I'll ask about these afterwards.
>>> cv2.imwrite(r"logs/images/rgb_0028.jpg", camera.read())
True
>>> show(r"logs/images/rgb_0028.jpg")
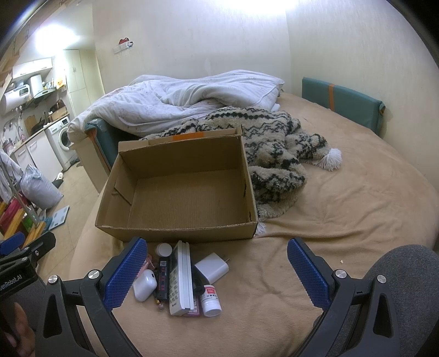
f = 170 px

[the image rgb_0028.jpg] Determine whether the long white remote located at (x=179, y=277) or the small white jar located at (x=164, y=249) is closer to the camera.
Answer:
long white remote
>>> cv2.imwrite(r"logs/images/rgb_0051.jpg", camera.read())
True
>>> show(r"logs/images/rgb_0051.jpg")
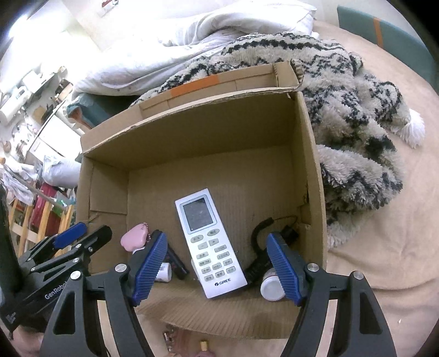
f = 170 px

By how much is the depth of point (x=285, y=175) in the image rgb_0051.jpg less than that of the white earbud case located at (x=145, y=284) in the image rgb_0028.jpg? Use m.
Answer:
0.029
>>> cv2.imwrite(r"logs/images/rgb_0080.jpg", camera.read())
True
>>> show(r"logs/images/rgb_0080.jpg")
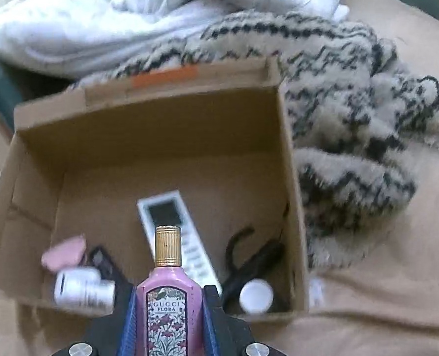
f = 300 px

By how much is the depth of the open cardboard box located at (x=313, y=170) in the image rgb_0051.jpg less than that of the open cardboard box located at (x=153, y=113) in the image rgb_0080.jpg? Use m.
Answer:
0.181
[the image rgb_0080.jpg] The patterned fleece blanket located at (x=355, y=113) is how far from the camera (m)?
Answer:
0.301
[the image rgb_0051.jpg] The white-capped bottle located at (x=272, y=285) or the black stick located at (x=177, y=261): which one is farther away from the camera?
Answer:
black stick
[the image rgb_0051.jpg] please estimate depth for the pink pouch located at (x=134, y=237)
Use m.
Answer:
0.228
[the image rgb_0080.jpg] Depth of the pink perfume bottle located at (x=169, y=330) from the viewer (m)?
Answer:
0.103
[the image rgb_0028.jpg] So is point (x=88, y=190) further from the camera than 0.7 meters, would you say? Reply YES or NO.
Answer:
YES.
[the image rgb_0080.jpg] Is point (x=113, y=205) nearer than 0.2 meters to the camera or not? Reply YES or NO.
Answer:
NO.
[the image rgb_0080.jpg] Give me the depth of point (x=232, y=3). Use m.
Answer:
0.664
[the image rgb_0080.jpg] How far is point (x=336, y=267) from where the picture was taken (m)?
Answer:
0.268
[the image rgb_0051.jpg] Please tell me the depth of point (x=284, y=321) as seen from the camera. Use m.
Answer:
0.096
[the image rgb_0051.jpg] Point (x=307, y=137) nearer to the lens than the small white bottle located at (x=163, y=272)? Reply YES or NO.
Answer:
YES.
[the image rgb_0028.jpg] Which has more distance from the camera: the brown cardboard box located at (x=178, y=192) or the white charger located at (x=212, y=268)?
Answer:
brown cardboard box
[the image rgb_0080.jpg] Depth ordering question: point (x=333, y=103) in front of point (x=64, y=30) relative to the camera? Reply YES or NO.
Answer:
YES.
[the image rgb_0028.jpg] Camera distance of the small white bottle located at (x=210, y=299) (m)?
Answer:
0.205
